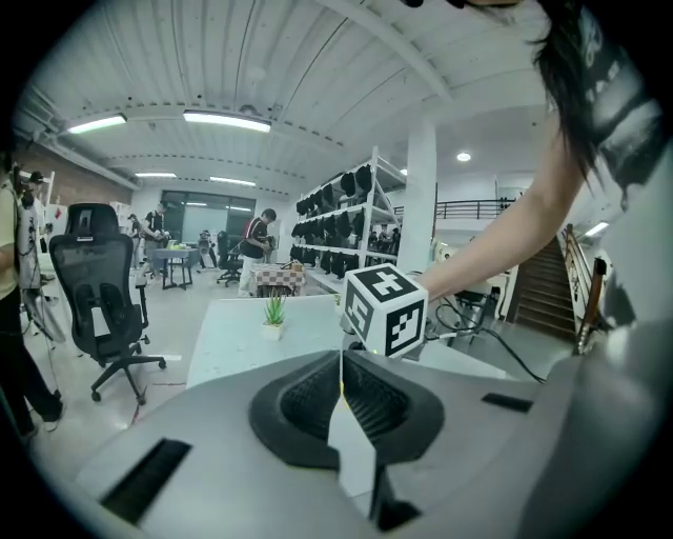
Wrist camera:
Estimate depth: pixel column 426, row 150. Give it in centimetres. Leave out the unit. 130.2
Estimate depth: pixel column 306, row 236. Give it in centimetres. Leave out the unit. 255.5
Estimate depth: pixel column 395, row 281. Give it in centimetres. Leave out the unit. 16.5
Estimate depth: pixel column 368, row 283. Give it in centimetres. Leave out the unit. 16.0
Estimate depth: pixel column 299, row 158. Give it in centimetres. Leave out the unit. 304.6
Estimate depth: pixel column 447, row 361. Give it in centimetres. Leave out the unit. 34.5
